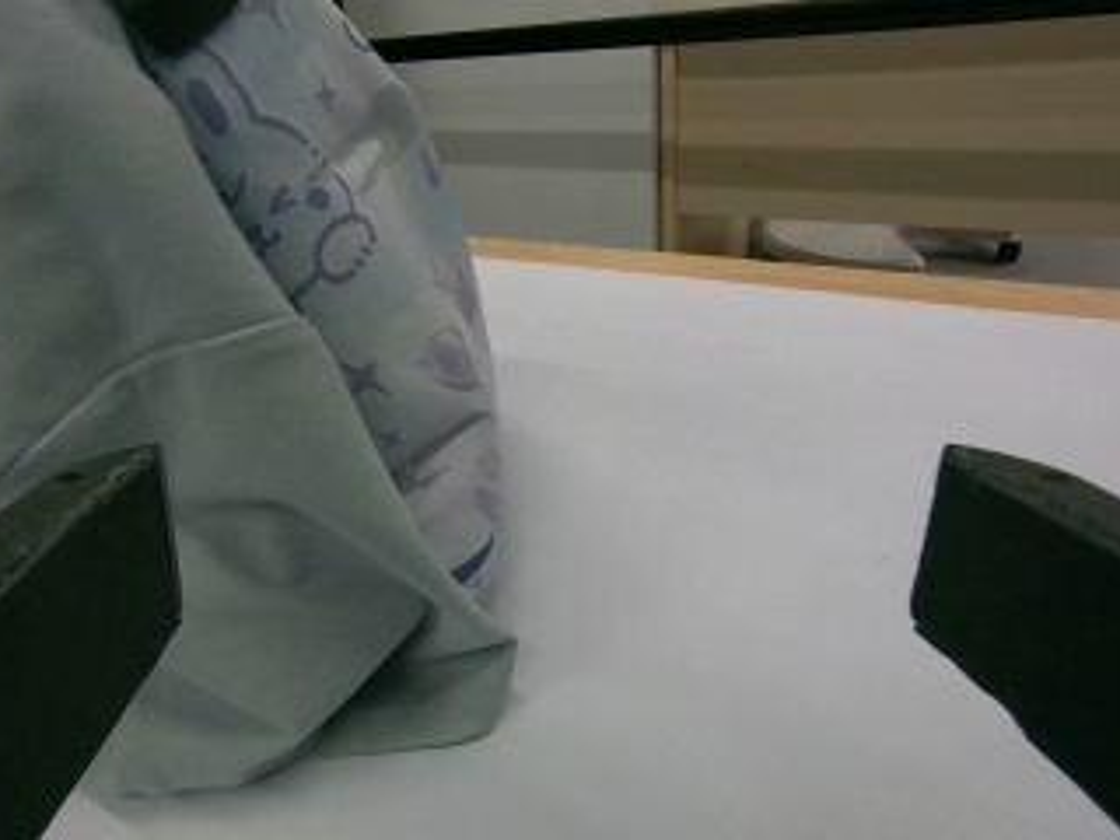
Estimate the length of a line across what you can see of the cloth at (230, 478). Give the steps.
True size ≈ 18.6 cm
Opposite edges: (199, 48), (253, 774)
Size in the image = √((253 - 199)² + (774 - 48)²) = 728 px
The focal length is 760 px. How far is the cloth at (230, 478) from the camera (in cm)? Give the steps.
Distance from the camera = focal length × true size / size in the image = 760 × 18.6 / 728 = 19.4 cm
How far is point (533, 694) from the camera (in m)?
0.22
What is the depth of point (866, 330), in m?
0.39
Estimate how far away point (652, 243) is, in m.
1.61
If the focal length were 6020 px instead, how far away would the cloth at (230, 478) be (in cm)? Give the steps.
Distance from the camera = focal length × true size / size in the image = 6020 × 18.6 / 728 = 153.8 cm
